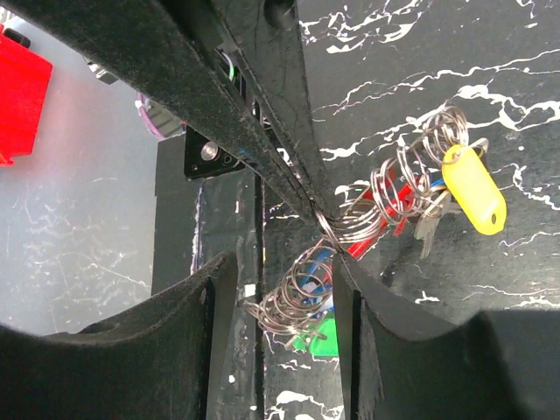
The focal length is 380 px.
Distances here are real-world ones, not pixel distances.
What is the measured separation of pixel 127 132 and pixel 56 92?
19.2cm

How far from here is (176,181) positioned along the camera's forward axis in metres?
0.40

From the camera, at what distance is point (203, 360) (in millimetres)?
95

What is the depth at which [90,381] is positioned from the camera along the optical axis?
5.1cm

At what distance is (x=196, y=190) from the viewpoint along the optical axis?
0.39 m

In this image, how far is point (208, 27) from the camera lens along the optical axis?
0.09 m

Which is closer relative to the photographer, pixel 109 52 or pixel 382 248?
pixel 109 52

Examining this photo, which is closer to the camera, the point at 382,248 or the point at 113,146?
the point at 382,248

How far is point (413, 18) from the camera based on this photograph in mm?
320

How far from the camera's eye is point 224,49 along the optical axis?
0.09 meters

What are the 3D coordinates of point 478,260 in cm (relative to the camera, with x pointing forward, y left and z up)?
(25.0, -13.5, -3.4)

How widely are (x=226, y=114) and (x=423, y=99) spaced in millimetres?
244

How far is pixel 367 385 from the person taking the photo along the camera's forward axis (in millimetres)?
73

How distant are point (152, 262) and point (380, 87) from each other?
10.82 inches

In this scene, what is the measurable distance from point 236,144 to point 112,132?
1.396 ft

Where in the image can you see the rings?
(303, 293)

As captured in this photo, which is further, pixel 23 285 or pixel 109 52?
pixel 23 285

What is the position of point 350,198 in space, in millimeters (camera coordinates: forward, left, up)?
(307, -58, 10)
